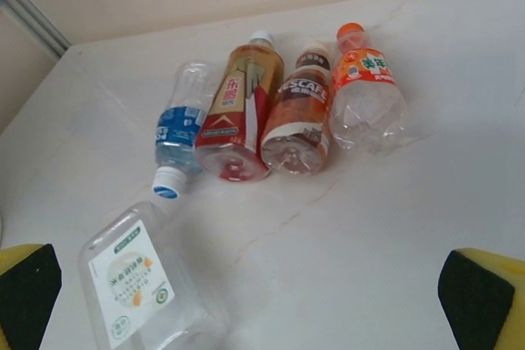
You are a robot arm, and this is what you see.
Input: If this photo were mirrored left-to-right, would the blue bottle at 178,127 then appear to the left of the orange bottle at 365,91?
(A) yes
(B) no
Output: B
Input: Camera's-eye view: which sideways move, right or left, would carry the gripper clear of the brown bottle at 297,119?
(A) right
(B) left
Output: B
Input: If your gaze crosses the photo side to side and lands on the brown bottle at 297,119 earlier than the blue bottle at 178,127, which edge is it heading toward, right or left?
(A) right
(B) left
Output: B
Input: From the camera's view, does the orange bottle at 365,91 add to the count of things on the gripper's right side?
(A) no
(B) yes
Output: B
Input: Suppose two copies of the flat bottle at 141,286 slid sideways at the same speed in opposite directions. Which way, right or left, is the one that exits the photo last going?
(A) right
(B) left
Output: A
